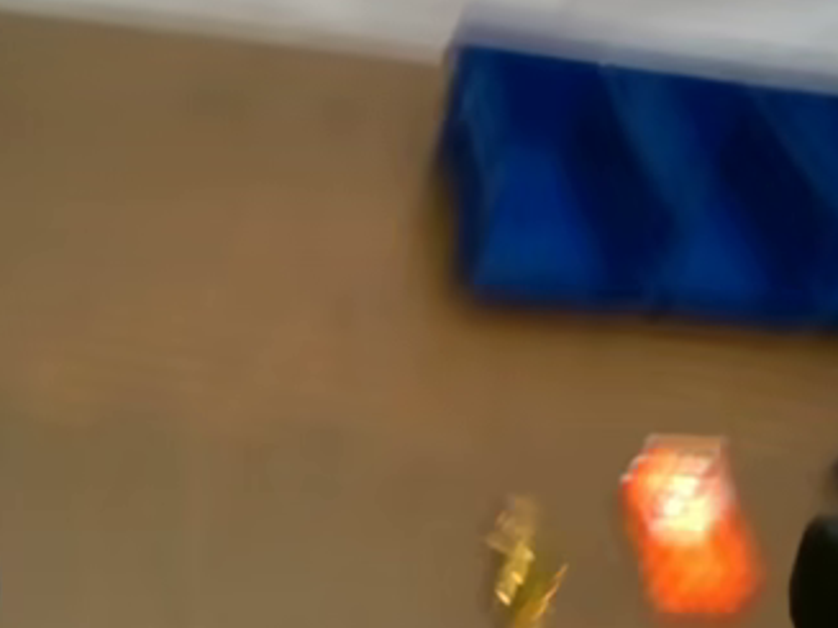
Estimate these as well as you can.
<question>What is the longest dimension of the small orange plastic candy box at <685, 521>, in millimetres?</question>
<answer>around 81 mm</answer>
